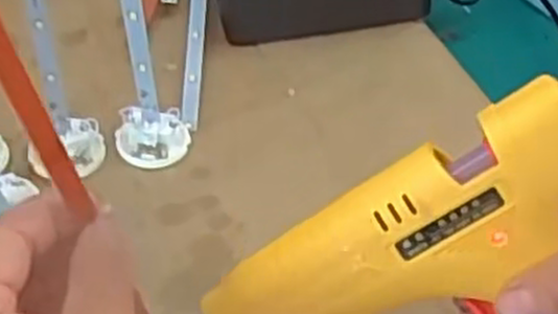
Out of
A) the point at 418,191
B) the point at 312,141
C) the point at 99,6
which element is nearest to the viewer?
the point at 418,191

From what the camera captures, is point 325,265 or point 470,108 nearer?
point 325,265

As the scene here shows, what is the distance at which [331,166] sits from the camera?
46.7 cm

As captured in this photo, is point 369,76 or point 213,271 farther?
point 369,76

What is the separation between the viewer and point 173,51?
20.61 inches

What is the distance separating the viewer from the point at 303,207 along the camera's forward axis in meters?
0.447

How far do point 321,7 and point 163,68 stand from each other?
102mm

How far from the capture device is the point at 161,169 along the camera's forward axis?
0.463 metres

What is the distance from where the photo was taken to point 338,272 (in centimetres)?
31.7

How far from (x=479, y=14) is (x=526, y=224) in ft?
0.878

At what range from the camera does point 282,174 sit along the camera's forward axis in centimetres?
46.1

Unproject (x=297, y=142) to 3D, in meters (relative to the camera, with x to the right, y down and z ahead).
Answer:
(0.011, -0.008, 0.477)

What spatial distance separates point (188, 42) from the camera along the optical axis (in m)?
0.520

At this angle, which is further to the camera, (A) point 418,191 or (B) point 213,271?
(B) point 213,271

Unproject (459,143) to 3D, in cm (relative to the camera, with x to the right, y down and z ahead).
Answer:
(10.7, -0.8, 48.1)

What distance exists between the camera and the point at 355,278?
314 mm

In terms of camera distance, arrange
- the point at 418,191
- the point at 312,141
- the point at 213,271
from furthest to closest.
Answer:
the point at 312,141
the point at 213,271
the point at 418,191

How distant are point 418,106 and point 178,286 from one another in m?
0.186

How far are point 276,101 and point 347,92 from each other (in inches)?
1.69

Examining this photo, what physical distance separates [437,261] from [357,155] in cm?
16.9

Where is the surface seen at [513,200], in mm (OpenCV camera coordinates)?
(87, 16, 298)

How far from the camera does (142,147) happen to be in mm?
466

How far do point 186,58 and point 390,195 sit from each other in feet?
0.795
